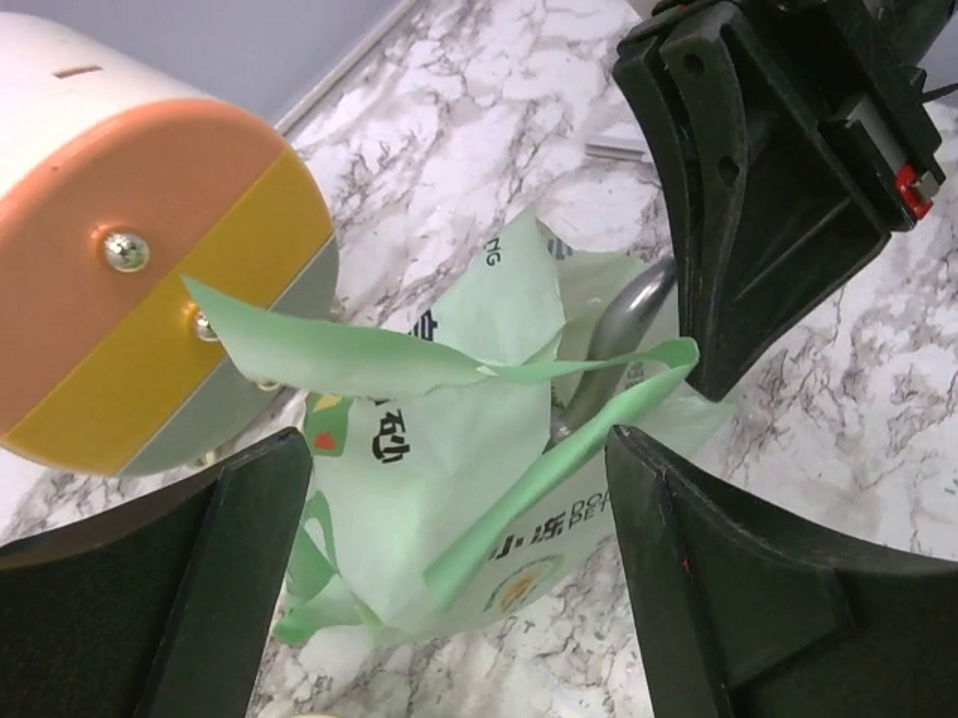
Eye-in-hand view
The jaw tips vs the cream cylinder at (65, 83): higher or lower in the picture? lower
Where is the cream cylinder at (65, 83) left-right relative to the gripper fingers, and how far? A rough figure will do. left 196 millimetres
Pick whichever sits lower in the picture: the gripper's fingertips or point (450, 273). the gripper's fingertips
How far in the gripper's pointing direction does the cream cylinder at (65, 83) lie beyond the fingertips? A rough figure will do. 209 millimetres
